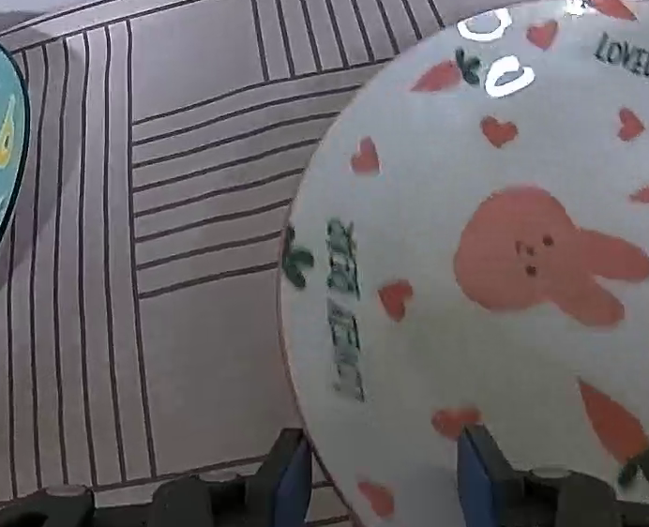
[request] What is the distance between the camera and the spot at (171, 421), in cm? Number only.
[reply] 21.0
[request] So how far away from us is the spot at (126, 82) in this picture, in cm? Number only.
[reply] 28.1
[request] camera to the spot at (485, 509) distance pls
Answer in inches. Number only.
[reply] 4.1
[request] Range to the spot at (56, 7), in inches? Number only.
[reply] 12.5
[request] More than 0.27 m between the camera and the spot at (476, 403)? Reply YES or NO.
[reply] NO
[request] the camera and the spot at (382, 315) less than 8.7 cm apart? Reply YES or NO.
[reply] NO
